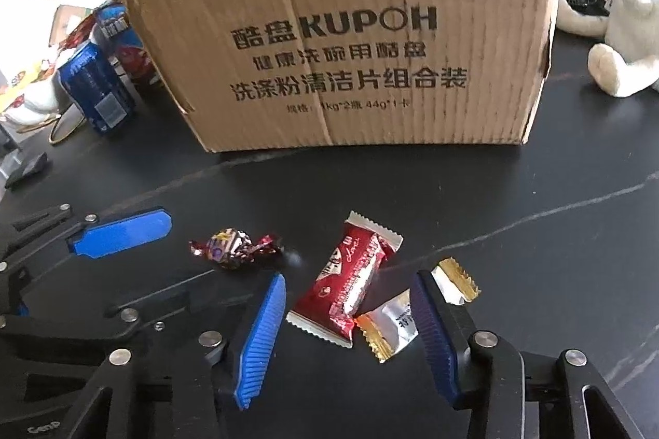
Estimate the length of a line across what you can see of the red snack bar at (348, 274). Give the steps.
Actual size ~ 6.4 cm
Edges: (316, 336), (375, 223)
Size in pixels = sqrt((375 - 316)**2 + (336 - 223)**2) = 127 px
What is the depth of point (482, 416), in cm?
5.0
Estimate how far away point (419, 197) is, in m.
0.18
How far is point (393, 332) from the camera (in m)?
0.14
